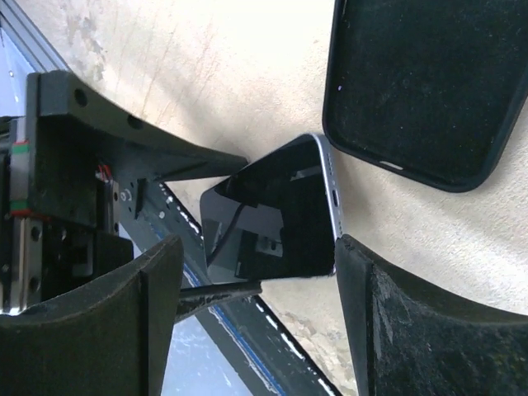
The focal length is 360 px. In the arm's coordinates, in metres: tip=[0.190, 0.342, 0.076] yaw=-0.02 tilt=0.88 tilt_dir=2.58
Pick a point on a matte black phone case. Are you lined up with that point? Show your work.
Matte black phone case: at (347, 132)
Where the gripper would land if lowered vertically: (311, 212)
Error right in the image ≈ -0.003 m
Error up in the image ≈ 0.034 m
Image right, in the arm's axes = (cos(yaw), sin(yaw)) = (cos(-0.02), sin(-0.02)) = (1.000, -0.020)
Image up, in the arm's axes = (-sin(yaw), cos(yaw)) = (0.020, 1.000)
Move = error right × image right + error up × image up = -0.003 × (1.000, -0.020) + 0.034 × (0.020, 1.000) = (-0.002, 0.034) m
Goal = tip + move = (0.190, 0.342) + (-0.002, 0.034) = (0.188, 0.376) m
Length of the move = √((-0.002)² + 0.034²) = 0.034 m
Lined up (within 0.02 m)? 0.034 ≥ 0.02, so no
